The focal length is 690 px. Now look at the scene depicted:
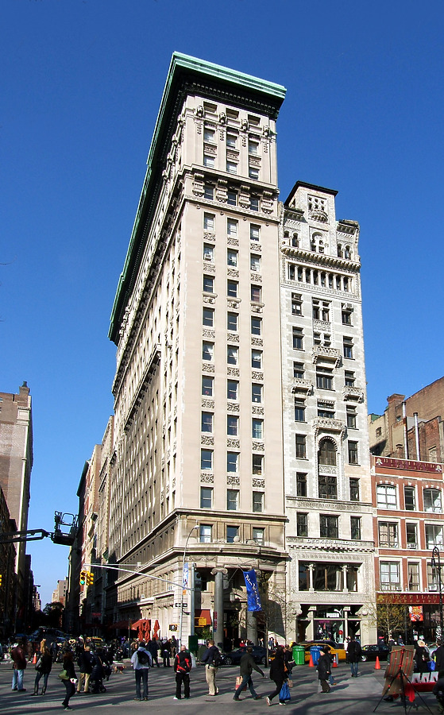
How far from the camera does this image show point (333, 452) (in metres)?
69.8

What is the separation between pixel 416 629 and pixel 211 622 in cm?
2167

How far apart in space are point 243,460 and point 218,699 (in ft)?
121

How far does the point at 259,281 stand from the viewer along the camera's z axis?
73.1 meters

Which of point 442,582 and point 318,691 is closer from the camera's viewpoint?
point 318,691

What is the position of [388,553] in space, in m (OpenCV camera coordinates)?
(16.17, 19.07, 67.50)

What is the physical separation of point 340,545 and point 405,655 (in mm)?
43402

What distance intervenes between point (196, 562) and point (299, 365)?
2354cm

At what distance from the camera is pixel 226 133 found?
79.1 metres

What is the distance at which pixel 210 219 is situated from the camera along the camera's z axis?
74250mm

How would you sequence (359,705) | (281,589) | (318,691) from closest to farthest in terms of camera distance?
(359,705) < (318,691) < (281,589)

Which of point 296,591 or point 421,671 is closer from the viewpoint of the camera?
point 421,671

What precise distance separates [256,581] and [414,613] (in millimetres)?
18154

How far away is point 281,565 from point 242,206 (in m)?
38.0

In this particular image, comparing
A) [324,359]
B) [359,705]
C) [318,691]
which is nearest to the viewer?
[359,705]

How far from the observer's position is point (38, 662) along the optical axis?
31.3m

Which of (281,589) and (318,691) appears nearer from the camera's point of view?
(318,691)

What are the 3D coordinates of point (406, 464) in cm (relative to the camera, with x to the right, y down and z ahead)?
(1903, 1103, 7156)

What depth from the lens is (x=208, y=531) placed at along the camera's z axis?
61.2 m

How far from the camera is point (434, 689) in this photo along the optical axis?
879 inches

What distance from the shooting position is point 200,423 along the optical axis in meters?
64.3

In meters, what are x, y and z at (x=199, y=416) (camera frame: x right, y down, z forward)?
(-2.07, 5.50, 64.44)

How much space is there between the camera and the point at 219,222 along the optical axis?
243ft
